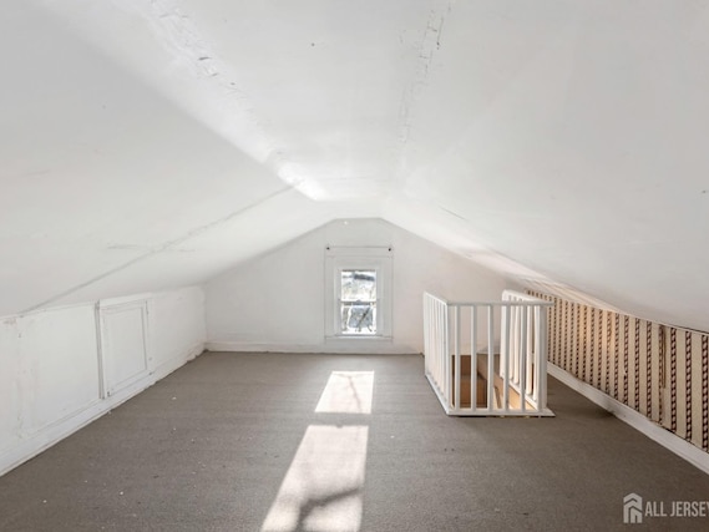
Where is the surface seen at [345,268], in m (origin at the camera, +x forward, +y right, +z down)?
(5.54, -0.11, 0.03)

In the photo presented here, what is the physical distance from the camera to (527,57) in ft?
2.81

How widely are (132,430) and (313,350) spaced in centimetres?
265

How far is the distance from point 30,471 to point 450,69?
315 cm

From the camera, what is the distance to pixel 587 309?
152 inches

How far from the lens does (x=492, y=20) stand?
0.80 metres

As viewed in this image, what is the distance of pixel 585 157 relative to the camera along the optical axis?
3.52 ft

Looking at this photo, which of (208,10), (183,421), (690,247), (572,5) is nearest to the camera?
(572,5)

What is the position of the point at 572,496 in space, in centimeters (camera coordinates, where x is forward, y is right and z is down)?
(225, 115, 121)

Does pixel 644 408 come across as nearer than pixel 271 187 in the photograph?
No

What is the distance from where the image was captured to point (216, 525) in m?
2.04

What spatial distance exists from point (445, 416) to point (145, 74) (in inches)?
122

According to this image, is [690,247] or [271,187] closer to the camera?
[690,247]

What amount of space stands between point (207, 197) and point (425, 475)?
6.41 feet

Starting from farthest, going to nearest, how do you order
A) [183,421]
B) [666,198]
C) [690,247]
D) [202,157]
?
[183,421]
[202,157]
[690,247]
[666,198]

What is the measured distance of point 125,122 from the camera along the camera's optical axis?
1178mm

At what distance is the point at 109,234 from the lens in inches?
77.9

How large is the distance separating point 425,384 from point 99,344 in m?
2.87

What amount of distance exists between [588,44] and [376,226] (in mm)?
4737

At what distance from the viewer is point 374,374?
178 inches

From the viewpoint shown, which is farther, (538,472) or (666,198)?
(538,472)

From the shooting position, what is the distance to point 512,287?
5534 mm

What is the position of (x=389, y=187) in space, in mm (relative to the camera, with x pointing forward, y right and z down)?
(2825, 230, -517)
